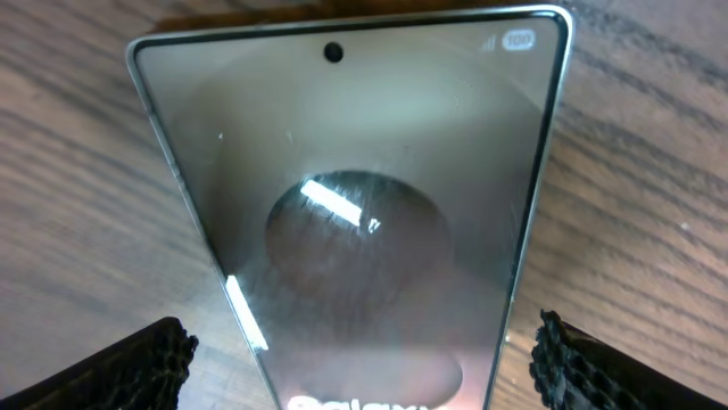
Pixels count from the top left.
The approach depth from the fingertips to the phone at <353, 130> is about 0.006 metres.
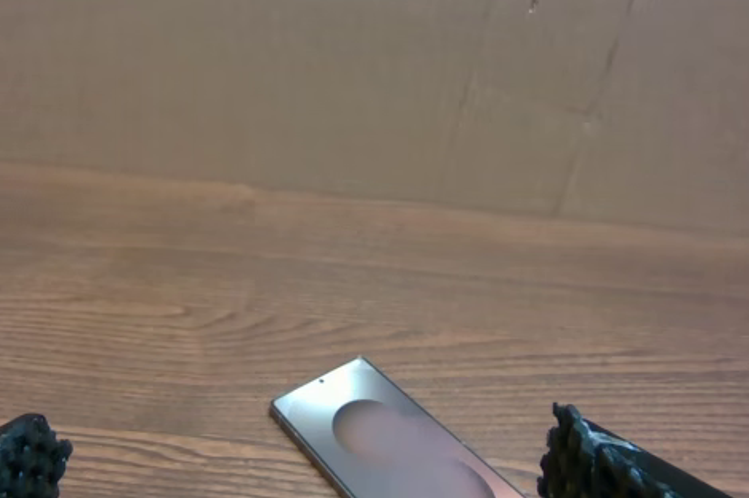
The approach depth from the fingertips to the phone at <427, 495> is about 0.117 metres.
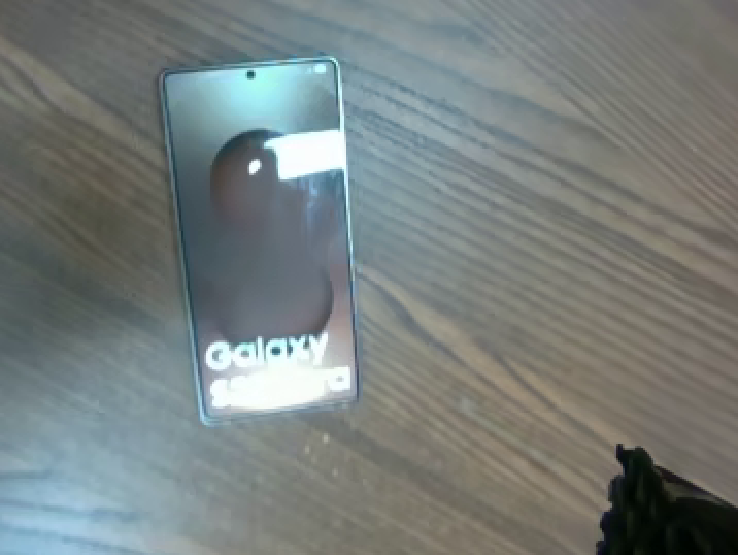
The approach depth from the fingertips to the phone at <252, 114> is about 0.221 metres.
